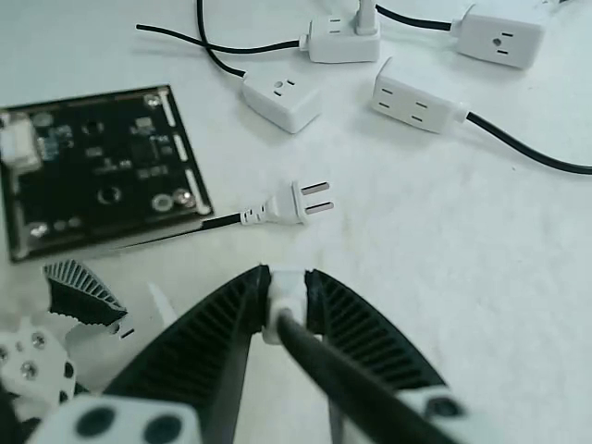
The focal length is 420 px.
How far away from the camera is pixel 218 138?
10.52 inches

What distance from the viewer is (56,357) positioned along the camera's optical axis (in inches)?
5.38

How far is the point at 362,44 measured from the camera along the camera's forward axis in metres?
0.260

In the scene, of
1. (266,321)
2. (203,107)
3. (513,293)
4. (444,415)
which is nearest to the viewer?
(444,415)

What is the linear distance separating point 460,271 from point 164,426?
16.9 cm

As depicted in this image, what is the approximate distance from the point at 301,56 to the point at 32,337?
232 millimetres

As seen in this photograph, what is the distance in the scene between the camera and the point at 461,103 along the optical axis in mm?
229

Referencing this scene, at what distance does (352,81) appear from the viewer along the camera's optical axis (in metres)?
0.271

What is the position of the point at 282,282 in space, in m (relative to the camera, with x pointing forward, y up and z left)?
(0.125, -0.020, 0.002)

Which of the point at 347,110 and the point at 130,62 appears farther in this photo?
the point at 130,62

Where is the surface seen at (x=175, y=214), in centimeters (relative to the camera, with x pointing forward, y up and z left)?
(9.9, 0.0, 2.7)

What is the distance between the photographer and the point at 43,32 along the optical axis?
0.344 metres

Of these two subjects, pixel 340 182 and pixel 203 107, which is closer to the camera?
pixel 340 182

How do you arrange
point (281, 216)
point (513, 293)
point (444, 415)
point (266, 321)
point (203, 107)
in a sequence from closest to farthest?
point (444, 415) → point (266, 321) → point (513, 293) → point (281, 216) → point (203, 107)

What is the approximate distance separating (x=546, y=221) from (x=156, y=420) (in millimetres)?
206

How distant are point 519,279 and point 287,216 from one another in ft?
0.382

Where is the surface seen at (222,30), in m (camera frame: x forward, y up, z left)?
(0.313, 0.138, 0.050)

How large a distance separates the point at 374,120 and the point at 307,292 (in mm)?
162

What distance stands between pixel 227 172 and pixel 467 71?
0.527ft

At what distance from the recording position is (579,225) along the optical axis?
0.676ft

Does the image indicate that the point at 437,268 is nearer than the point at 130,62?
Yes

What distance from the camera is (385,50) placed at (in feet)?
0.913

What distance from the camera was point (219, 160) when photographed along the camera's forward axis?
0.849 ft
